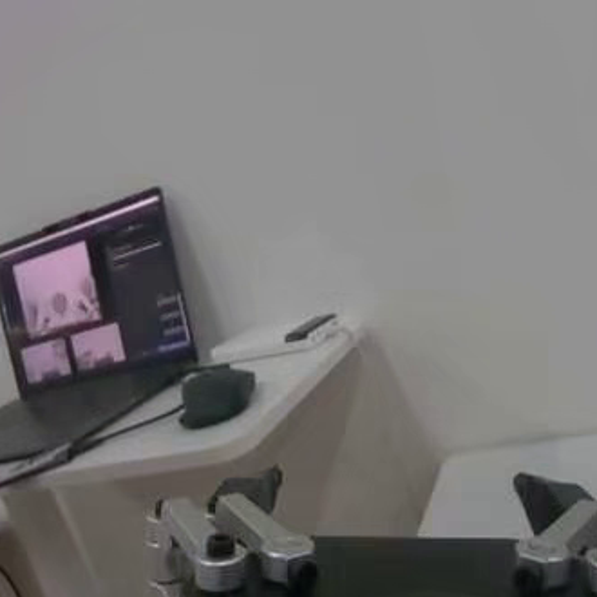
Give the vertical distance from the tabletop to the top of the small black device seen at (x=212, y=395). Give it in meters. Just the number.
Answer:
0.247
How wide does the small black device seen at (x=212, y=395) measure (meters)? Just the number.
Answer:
0.061
